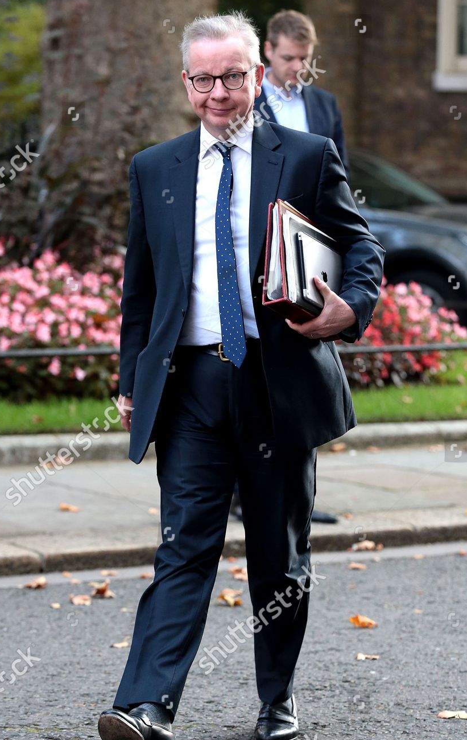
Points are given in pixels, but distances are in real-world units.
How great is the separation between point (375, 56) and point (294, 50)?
28.1 meters

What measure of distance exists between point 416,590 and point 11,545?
1961 millimetres

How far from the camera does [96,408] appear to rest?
1787 cm

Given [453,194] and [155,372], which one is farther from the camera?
[453,194]

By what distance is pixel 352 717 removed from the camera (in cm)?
838

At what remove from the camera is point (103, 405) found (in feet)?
59.6

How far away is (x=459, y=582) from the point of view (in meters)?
12.0

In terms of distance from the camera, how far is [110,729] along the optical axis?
22.5 feet

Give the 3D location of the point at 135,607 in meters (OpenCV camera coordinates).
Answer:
(-0.41, 0.98, 11.17)

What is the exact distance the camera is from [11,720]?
8.35 metres

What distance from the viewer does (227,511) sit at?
7.64 metres

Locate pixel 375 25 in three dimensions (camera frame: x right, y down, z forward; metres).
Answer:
(2.13, -5.17, 40.68)

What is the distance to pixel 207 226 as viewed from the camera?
24.4 ft

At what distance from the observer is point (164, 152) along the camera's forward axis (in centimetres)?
758

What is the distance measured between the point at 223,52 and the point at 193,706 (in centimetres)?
242

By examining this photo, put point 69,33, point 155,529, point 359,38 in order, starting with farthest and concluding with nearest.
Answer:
point 359,38
point 69,33
point 155,529

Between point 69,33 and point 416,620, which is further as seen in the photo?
point 69,33

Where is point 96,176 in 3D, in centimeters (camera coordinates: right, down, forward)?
(-110, -156, 2180)

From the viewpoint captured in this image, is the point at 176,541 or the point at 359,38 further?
the point at 359,38

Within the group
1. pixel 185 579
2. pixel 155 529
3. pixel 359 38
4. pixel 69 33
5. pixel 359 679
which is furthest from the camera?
pixel 359 38

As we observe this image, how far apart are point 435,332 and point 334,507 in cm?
677

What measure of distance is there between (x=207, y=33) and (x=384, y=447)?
10894 mm

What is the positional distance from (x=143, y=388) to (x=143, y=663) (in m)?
0.82
